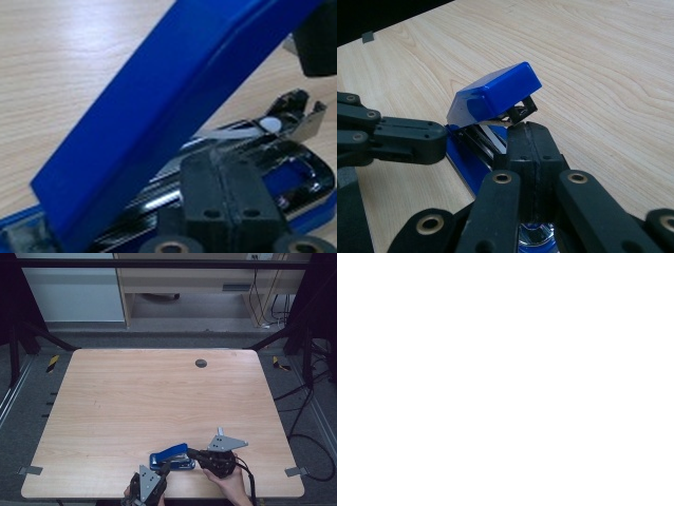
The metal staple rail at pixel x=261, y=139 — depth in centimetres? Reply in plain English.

From where the picture was taken, the metal staple rail at pixel x=261, y=139 is about 14.9 cm away.

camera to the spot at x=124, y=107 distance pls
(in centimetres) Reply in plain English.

From where the picture was taken, the spot at x=124, y=107 is about 11.0 cm away.

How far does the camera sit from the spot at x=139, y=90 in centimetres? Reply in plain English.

Judging by eye, the spot at x=139, y=90 is 10.8 cm from the camera.

